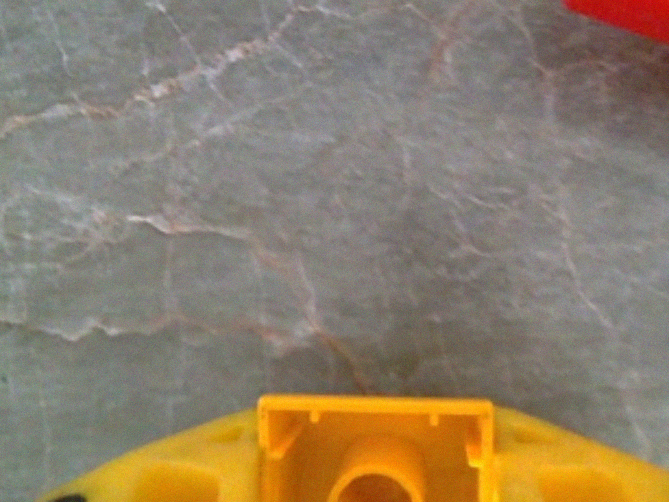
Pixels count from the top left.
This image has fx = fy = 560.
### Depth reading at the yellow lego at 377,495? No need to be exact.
88mm

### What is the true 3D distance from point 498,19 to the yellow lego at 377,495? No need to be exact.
83mm

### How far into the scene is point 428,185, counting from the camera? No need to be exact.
99mm

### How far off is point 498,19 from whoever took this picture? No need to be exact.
96mm

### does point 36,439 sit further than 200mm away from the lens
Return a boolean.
false

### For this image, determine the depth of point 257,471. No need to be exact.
76mm

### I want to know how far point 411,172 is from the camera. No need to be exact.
99mm

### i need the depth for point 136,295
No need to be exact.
110mm

